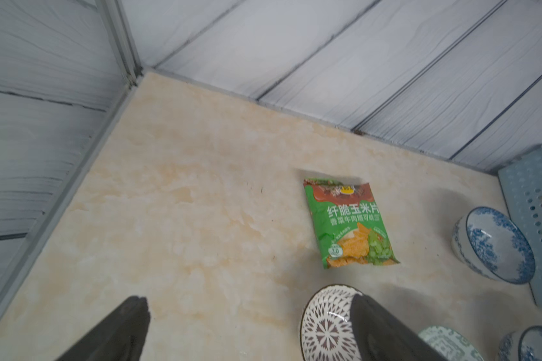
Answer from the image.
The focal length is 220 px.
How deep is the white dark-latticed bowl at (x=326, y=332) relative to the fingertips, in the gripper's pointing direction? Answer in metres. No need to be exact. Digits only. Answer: 0.10
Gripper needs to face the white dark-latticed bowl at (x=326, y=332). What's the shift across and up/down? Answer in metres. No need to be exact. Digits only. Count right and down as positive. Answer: +0.11, +0.21
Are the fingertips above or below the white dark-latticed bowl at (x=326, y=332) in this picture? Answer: above
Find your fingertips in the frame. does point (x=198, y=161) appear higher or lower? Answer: higher
